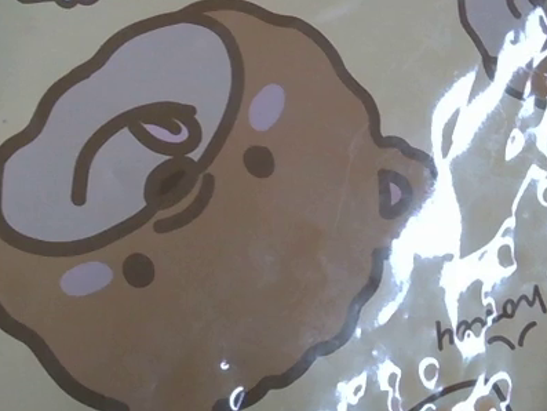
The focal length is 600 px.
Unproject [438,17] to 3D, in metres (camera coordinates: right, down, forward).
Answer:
(0.035, -0.039, 0.126)

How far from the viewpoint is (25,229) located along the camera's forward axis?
99 mm

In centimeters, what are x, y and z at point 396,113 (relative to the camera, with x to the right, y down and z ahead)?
(2.5, -1.8, 12.0)

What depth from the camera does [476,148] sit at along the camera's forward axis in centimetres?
12.6

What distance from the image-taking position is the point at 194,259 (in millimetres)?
106

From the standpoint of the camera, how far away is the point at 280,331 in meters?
0.108

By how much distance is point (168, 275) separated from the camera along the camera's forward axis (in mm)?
104

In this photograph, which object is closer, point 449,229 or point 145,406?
point 145,406

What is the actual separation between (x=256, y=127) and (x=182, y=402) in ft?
0.166

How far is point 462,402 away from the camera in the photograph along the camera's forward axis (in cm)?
11.9

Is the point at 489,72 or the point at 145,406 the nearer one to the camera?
the point at 145,406

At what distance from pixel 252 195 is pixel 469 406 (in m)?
0.061

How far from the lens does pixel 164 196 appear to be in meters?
0.106

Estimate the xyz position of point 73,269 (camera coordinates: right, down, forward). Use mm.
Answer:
(-33, 11, 100)

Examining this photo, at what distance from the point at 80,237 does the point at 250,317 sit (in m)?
0.032

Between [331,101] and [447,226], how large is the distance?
0.114ft

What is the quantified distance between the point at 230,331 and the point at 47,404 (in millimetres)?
32

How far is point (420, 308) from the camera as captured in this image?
0.118 metres

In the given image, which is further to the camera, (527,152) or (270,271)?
(527,152)

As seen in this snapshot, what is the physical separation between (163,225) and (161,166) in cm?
1.1

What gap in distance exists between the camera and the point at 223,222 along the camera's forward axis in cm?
10.8
